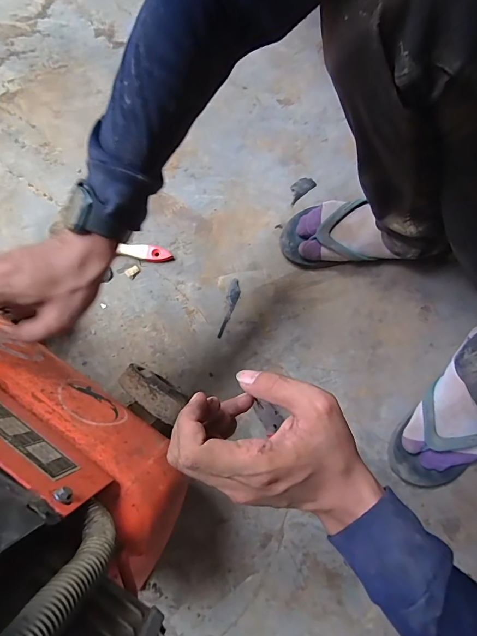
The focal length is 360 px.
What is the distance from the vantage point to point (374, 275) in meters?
0.606

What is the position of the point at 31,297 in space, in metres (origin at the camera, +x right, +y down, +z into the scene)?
(-0.172, -0.018, 0.298)

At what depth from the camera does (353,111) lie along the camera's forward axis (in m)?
0.302

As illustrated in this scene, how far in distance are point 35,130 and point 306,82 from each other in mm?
510

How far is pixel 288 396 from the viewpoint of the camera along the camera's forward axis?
23.3cm

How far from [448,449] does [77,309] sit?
1.705 feet

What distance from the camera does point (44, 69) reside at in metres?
0.689

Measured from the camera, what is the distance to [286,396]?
0.766ft

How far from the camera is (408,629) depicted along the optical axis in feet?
0.684

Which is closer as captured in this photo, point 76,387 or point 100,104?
point 76,387

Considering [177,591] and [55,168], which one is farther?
[55,168]

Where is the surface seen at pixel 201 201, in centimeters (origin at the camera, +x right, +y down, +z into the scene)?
(-6.5, -20.6, 62.8)

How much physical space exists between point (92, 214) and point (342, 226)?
1.317ft

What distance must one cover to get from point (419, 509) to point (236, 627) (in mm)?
311

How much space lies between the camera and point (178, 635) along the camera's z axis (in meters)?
0.496

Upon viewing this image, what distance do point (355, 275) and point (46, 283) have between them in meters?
0.473

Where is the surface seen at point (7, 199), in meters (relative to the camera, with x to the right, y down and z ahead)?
(-0.403, -0.206, 0.624)

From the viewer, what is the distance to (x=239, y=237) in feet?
2.006

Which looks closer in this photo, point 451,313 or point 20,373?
point 20,373

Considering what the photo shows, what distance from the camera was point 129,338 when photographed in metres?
0.579

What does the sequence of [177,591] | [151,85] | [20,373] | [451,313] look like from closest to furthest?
[151,85] → [20,373] → [177,591] → [451,313]

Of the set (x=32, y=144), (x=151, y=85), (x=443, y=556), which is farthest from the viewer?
(x=32, y=144)

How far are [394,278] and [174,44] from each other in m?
0.483
